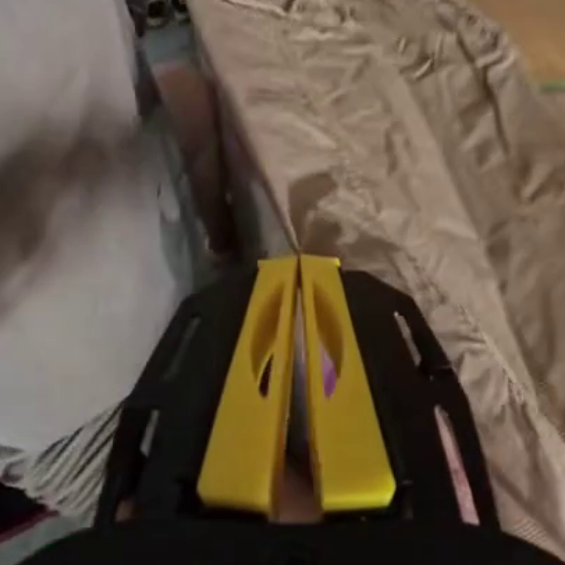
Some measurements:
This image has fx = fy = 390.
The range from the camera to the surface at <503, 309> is 455 millimetres.
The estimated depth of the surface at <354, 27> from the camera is 660 millimetres.
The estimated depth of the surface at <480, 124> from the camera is 574 millimetres.
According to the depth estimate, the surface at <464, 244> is 490 millimetres from the camera.
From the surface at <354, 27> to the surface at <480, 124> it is 318 millimetres.
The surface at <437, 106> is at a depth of 590 millimetres.
